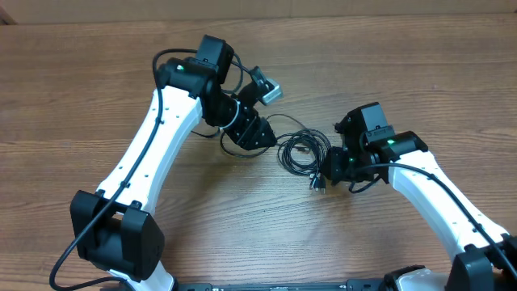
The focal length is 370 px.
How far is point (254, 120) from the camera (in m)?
0.642
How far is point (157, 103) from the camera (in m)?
0.503
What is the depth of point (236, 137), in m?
0.656
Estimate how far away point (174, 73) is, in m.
0.527
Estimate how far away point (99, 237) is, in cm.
46.5
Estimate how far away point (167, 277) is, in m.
0.662
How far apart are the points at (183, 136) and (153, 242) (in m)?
0.147
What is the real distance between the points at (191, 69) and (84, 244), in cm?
27.2
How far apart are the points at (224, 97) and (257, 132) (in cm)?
8.5
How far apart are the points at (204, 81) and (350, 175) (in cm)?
37.2
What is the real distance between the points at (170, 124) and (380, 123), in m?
0.367
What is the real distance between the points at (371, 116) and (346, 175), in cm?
14.9
